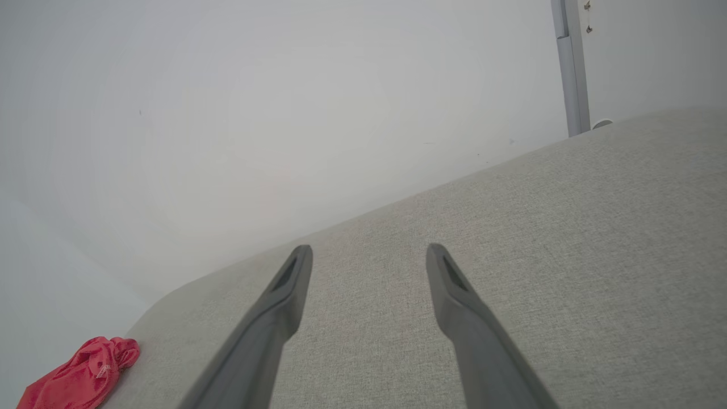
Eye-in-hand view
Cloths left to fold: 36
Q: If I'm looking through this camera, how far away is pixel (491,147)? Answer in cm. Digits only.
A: 57.9
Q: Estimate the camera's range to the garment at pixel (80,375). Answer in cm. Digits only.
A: 39.8
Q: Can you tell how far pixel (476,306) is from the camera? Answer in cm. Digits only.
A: 7.6
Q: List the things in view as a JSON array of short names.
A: ["red cloth", "grey textured surface", "pale wall", "grey vertical strip", "two gripper fingers"]
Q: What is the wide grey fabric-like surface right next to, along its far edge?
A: A pale wall
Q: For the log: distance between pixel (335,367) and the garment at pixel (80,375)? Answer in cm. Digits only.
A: 43.5
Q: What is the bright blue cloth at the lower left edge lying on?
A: The cloth is red, not blue; it's on the grey surface.
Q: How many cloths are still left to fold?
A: There are 36 cloths left to fold.
